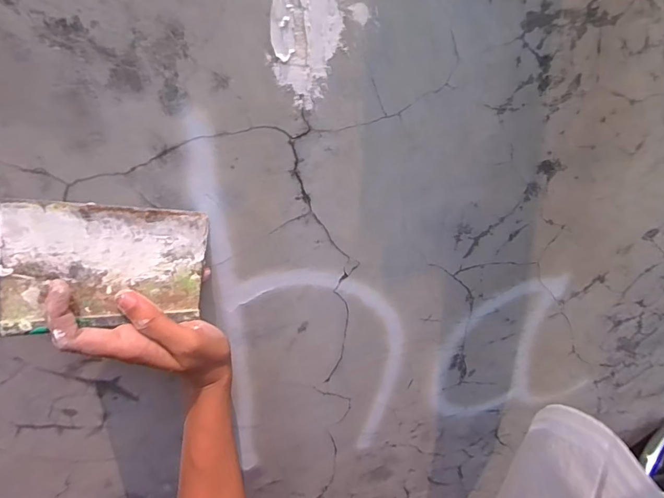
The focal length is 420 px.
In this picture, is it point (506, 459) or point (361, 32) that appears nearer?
point (361, 32)

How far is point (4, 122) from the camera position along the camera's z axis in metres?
0.267

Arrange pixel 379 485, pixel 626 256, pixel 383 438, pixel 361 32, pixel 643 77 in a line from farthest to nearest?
pixel 379 485 → pixel 383 438 → pixel 626 256 → pixel 643 77 → pixel 361 32

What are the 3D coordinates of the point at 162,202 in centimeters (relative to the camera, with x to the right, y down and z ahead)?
(-11.9, -3.3, 31.1)

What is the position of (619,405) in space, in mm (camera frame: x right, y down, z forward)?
(463, 253, 627)

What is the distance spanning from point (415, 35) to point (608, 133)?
0.196 metres

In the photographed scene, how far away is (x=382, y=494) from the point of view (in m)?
0.643

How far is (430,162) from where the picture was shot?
12.88 inches

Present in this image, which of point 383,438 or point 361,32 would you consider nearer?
point 361,32

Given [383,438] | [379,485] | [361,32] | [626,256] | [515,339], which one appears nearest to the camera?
[361,32]

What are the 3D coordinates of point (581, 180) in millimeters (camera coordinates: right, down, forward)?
(226, -62, 357)

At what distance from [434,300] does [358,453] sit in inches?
10.64

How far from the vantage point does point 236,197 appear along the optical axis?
31.9cm

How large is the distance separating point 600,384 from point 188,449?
0.567 meters

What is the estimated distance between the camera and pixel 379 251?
0.371 meters

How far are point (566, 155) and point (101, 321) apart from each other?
386 millimetres

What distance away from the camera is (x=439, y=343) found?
1.512 ft

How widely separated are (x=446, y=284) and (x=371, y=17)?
0.252 metres

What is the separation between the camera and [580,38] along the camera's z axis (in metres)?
0.285

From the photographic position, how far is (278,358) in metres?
0.424

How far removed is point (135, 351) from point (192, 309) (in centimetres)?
5.0

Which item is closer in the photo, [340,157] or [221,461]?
[340,157]

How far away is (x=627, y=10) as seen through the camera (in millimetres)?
277
